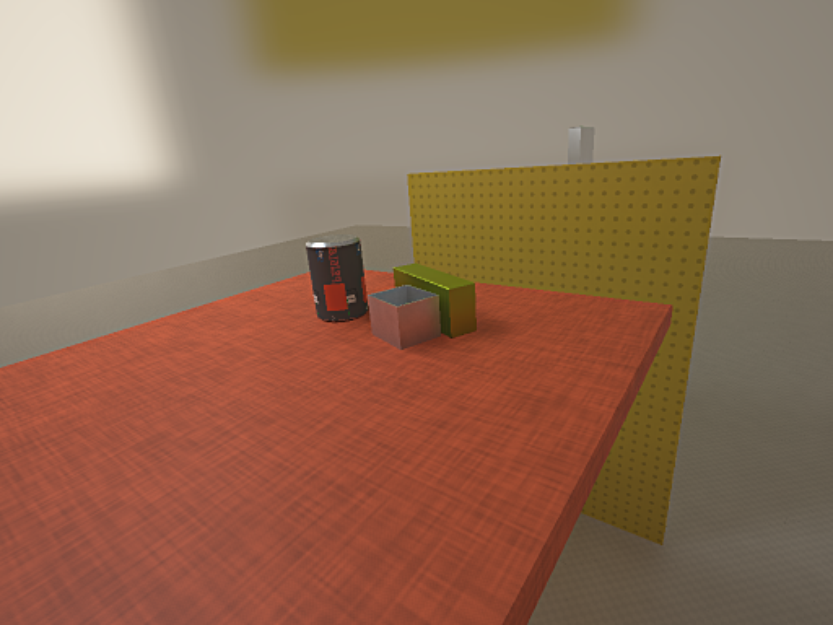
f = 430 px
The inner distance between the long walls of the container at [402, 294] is 55 mm.
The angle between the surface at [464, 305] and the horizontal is 90 degrees.
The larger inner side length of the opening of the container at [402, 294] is 63 mm.
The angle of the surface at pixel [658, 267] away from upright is 0 degrees.
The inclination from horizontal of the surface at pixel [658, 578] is 0 degrees.
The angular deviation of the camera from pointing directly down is 71 degrees.
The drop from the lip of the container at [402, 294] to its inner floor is 50 mm.
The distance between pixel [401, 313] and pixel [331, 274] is 139 mm.
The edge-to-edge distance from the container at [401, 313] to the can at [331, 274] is 61 mm.
